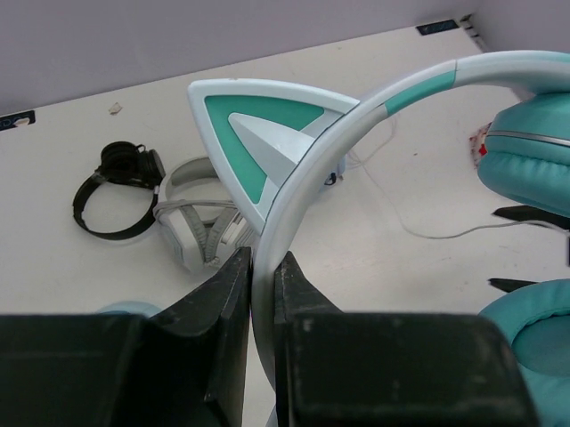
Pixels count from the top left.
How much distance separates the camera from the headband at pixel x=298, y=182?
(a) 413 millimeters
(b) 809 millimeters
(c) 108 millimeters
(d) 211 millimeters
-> (c) 108 millimeters
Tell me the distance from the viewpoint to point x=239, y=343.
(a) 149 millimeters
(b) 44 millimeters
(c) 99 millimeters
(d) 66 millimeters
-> (c) 99 millimeters
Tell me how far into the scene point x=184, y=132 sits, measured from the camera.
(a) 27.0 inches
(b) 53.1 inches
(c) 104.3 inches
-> (a) 27.0 inches
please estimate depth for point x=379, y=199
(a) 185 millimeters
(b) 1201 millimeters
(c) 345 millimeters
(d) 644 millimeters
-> (d) 644 millimeters
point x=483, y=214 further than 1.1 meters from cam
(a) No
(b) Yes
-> (a) No
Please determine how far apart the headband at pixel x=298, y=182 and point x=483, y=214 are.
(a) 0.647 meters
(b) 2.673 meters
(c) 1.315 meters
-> (a) 0.647 meters
